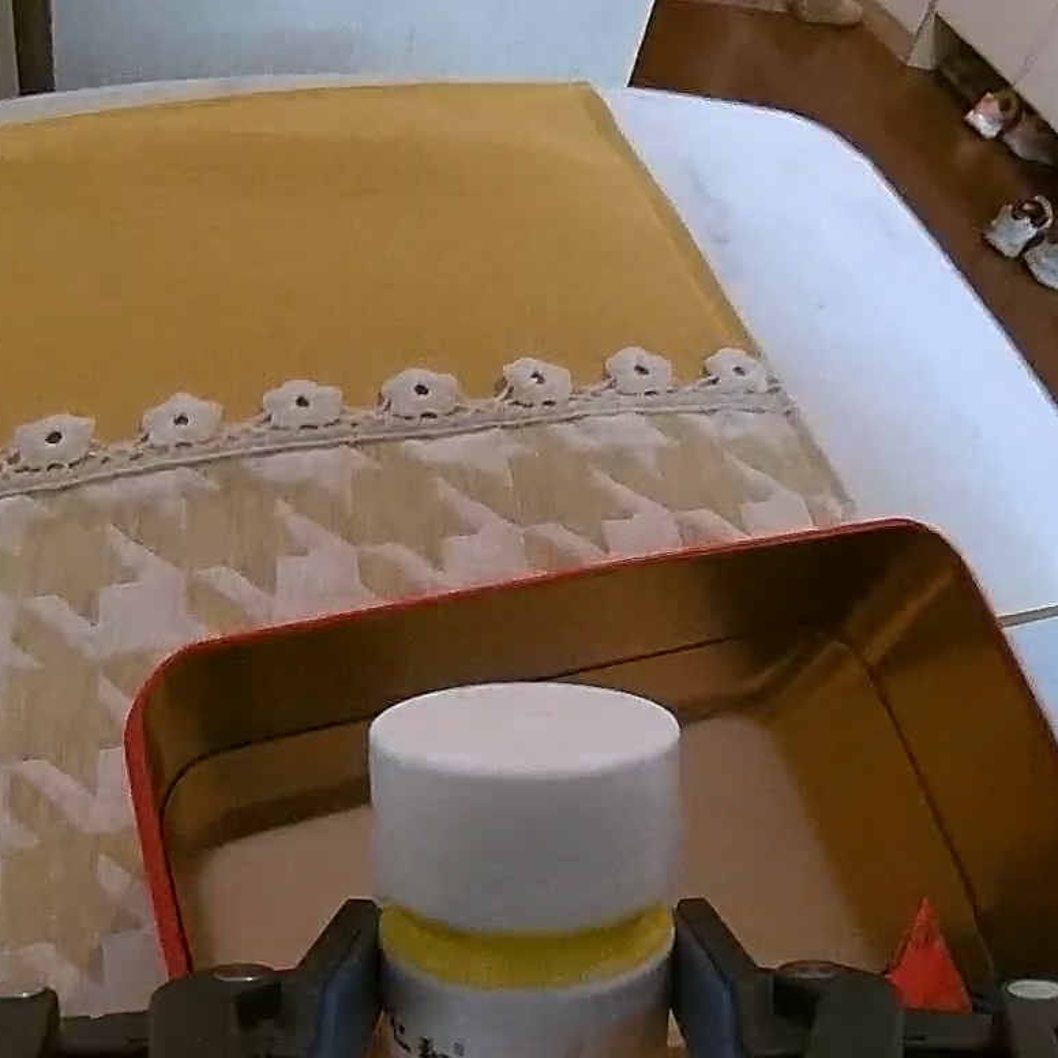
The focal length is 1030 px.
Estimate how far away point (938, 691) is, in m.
0.23
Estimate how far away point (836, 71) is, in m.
1.96
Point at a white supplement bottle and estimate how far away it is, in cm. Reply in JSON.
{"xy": [524, 802], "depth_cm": 11.5}
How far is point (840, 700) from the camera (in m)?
0.26
